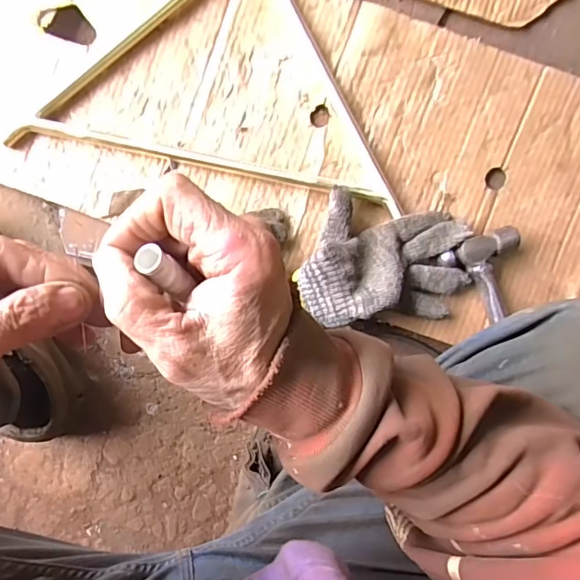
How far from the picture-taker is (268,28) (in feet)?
1.95

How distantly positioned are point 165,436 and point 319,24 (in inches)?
19.89

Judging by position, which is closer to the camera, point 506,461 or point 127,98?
point 506,461

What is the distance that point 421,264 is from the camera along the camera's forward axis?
0.60 metres

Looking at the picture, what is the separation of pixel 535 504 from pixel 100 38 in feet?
1.97

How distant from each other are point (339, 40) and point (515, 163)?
0.24m

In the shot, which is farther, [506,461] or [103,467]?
[103,467]

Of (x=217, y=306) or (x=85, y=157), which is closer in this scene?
(x=217, y=306)

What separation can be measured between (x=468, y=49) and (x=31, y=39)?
1.567 feet

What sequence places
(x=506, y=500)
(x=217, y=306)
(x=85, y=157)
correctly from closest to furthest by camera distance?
(x=217, y=306)
(x=506, y=500)
(x=85, y=157)

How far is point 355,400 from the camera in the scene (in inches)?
9.46

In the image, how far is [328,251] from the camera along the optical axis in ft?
1.78

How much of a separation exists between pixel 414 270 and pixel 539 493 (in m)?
0.35

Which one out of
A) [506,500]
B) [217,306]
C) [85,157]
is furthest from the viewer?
[85,157]

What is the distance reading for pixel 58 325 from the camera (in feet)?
0.71

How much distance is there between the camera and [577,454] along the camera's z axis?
276mm

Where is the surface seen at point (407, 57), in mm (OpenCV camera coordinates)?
(116, -242, 604)

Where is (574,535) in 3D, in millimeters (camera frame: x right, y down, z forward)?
(136, 123, 254)

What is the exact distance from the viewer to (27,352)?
0.47 m

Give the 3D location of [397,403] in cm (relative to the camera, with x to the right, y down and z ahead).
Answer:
(5.0, 5.8, 24.8)

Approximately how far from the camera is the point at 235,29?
589mm

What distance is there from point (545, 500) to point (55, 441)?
53.7 centimetres

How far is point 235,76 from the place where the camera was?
59.0cm
